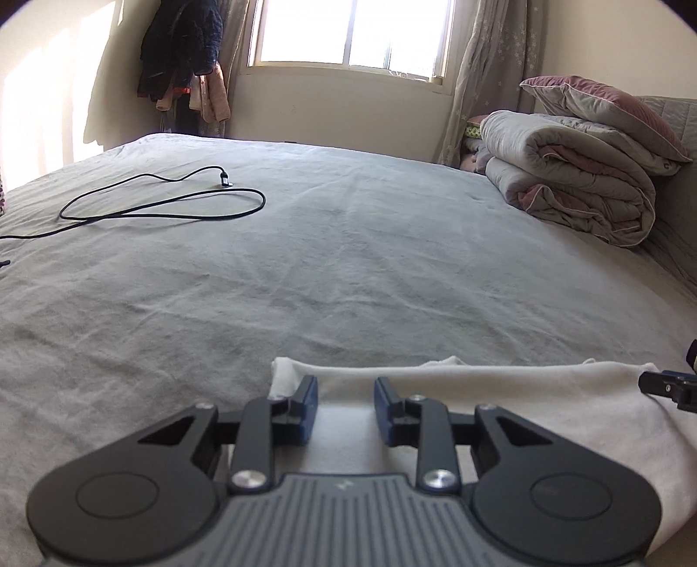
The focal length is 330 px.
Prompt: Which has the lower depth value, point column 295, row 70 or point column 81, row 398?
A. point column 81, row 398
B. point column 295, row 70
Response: A

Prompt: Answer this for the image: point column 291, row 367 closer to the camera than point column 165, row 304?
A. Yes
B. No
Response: A

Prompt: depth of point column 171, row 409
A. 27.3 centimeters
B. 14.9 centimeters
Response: B

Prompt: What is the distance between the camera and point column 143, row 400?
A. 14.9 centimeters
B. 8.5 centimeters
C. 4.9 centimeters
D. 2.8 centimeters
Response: A

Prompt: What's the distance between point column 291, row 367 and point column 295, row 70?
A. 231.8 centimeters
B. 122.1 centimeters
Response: A

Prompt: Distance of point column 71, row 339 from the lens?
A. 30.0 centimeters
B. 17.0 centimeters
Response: B

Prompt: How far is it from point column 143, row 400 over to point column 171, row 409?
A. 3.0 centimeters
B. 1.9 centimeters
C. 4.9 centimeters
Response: B

